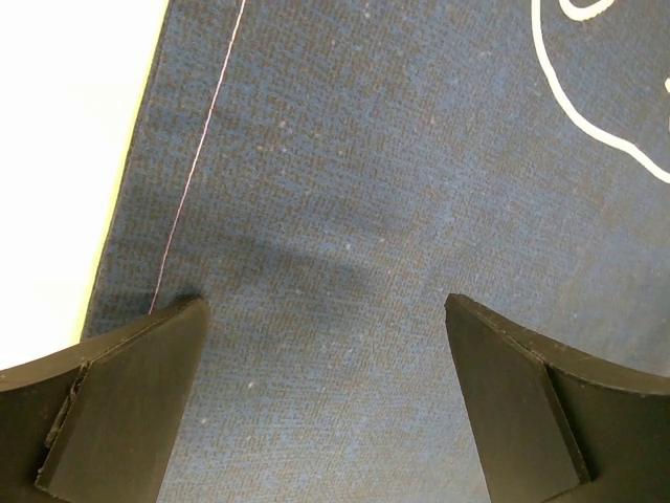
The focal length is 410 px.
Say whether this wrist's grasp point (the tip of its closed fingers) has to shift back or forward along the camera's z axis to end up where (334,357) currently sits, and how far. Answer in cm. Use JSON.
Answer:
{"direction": "forward", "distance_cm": 3.7}

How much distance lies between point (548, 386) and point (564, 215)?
16.8 cm

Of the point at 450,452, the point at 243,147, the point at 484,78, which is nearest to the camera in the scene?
the point at 243,147

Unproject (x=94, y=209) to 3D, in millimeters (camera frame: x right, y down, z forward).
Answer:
(-76, -15, 127)

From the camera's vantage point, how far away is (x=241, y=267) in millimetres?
154

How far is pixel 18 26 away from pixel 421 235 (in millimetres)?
151

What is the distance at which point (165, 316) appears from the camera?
0.391 ft

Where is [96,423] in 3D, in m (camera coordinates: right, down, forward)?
(-0.050, 0.034, 0.084)

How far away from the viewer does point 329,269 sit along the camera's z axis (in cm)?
16.9

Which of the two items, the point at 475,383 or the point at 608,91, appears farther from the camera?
the point at 608,91

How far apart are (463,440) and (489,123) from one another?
0.18 meters

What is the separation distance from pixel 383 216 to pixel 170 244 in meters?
0.08

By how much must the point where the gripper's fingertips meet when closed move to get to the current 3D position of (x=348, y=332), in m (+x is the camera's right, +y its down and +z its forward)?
(0.010, 0.018, 0.035)

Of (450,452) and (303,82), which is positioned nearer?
(303,82)

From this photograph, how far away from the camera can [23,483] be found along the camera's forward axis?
0.07 metres

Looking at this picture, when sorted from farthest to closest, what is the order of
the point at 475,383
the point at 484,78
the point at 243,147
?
the point at 484,78
the point at 243,147
the point at 475,383

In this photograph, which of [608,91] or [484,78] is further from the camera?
[608,91]

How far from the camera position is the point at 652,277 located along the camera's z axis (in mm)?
272

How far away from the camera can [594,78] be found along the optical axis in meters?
0.19

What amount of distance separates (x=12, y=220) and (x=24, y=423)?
0.08 meters

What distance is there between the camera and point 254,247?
6.03 inches

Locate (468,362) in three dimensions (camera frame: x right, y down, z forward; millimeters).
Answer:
(39, 31, 122)

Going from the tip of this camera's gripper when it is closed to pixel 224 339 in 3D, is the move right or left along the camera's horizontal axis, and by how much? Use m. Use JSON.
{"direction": "left", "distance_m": 0.039}

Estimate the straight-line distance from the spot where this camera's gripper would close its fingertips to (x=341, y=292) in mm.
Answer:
27

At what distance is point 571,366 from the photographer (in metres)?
0.08

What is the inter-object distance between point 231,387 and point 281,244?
6.4 centimetres

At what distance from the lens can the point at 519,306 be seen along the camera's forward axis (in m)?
0.23
